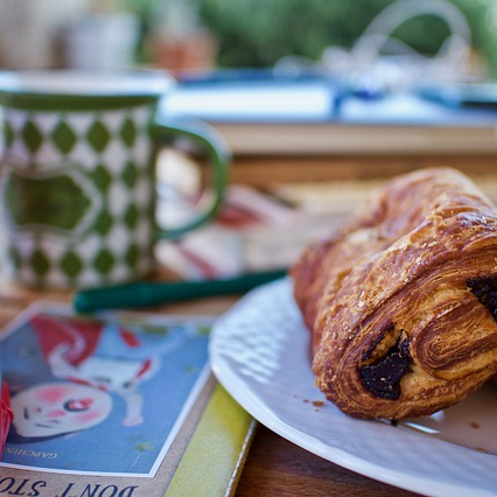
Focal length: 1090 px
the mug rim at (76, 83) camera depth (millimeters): 468
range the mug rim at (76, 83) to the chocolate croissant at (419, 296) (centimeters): 22
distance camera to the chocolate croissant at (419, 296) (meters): 0.31
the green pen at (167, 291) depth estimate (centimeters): 43
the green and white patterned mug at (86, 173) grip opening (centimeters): 8
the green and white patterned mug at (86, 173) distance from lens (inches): 17
